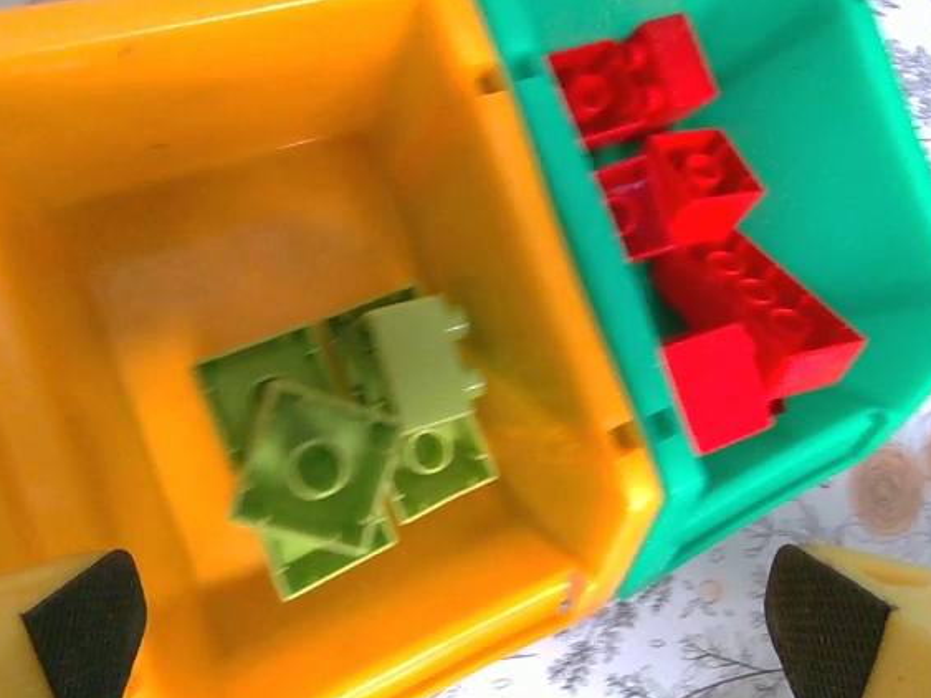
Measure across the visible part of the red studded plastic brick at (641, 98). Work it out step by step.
Real size ≈ 3.1 cm
Opposite edges: (622, 42), (652, 130)
Size in the image = √((652 - 622)² + (130 - 42)²) = 93 px
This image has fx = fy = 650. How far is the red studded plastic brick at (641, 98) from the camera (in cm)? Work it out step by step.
Depth = focal length × real size / size in the image = 650 × 3.1 / 93 = 21.7 cm
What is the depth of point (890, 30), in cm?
29.6
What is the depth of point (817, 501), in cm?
25.8
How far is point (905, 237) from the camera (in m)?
0.197
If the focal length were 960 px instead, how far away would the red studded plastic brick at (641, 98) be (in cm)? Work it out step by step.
Depth = focal length × real size / size in the image = 960 × 3.1 / 93 = 32.0 cm
